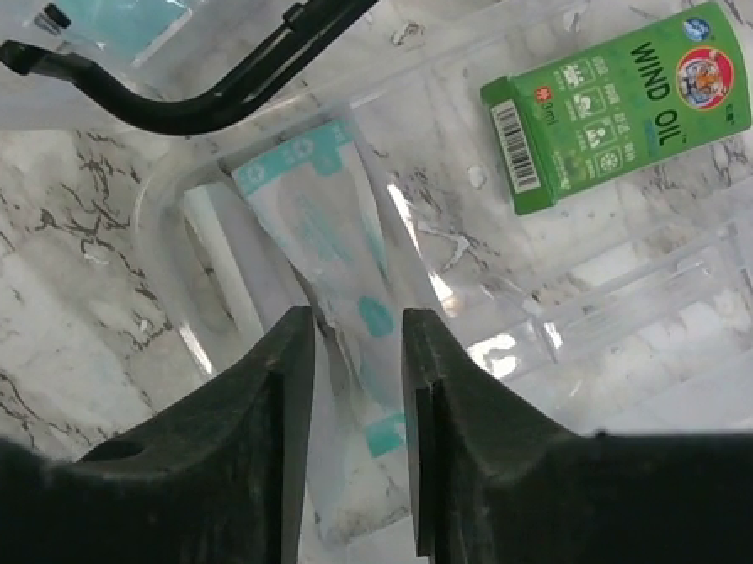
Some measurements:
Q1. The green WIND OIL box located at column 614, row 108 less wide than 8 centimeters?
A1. yes

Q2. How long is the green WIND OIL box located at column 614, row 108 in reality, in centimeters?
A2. around 6 centimeters

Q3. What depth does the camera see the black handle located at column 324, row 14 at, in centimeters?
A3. around 11 centimeters

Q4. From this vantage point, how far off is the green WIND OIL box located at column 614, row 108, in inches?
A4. around 6 inches

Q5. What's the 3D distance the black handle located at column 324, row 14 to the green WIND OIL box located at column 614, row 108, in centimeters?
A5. around 8 centimeters

